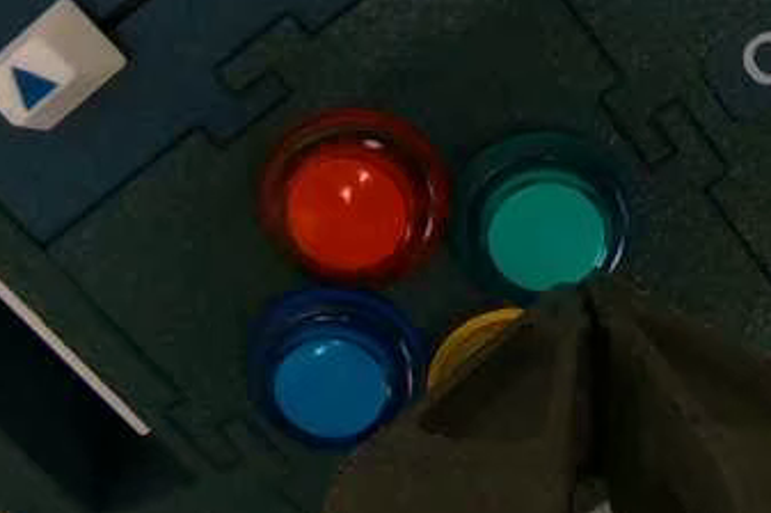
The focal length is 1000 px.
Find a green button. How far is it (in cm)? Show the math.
Position in the image: (545, 234)
Edges: (493, 265), (594, 197)
Apparent size = √((594 - 493)² + (265 - 197)²) = 122 px
Physical size ≈ 2.0 cm
Distance = focal length × physical size / apparent size = 1000 × 2.0 / 122 = 16.4 cm
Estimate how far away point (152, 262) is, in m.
0.174
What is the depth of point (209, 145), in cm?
16.8
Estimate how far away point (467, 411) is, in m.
0.094
